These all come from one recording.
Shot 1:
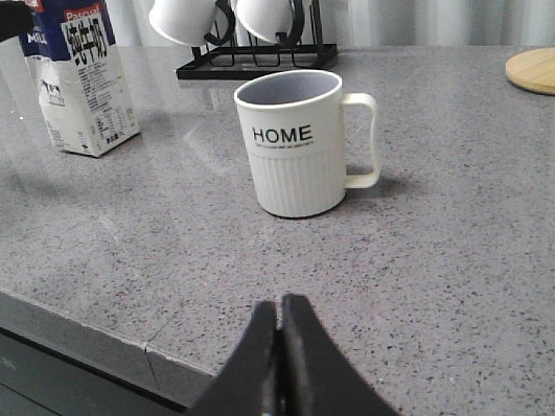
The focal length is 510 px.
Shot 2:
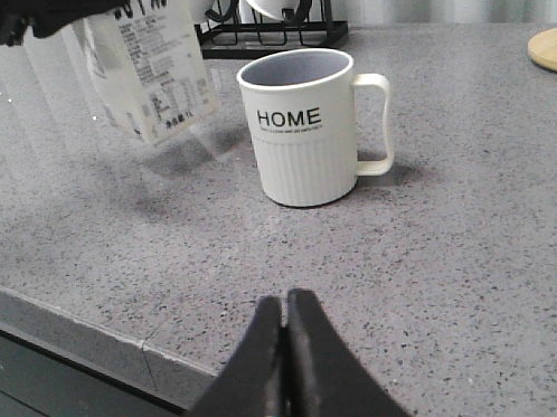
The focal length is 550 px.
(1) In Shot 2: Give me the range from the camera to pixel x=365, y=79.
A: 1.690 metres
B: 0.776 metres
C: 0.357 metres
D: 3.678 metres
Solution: C
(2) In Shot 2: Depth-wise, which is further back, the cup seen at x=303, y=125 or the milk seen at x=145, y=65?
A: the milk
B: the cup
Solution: A
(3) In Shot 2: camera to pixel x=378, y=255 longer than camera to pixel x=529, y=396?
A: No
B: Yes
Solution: B
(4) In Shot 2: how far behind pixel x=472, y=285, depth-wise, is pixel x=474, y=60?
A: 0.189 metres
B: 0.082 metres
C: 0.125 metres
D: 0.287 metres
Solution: D
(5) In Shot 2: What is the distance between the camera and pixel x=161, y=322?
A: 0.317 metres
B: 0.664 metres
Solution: A
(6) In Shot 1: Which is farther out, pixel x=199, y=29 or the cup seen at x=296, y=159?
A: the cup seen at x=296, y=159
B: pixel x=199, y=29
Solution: B
